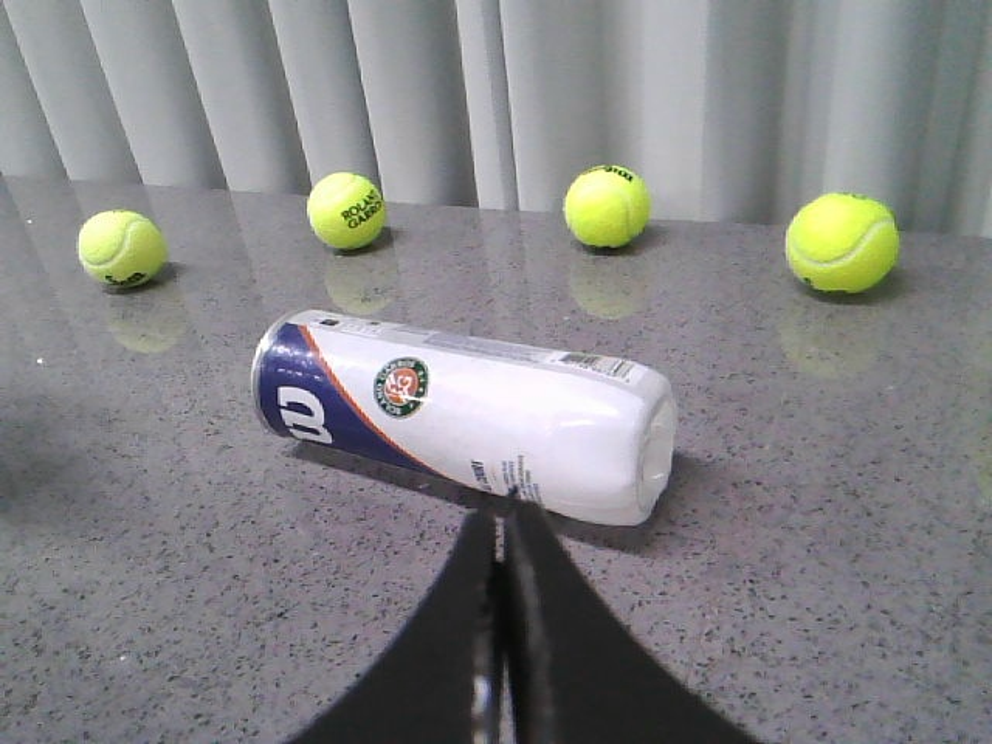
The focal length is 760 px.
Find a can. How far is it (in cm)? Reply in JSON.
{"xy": [560, 430], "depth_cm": 31.4}
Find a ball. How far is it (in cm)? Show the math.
Location: (842, 239)
Endpoints: (842, 194), (842, 292)
Apparent span = 292 − 194 = 98 px
Physical span ≈ 6.3 cm
Distance = focal length × physical span / apparent span = 760 × 6.3 / 98 = 48.9 cm
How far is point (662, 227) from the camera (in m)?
0.661
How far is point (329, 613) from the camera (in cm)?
32.6
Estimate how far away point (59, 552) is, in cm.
37.8
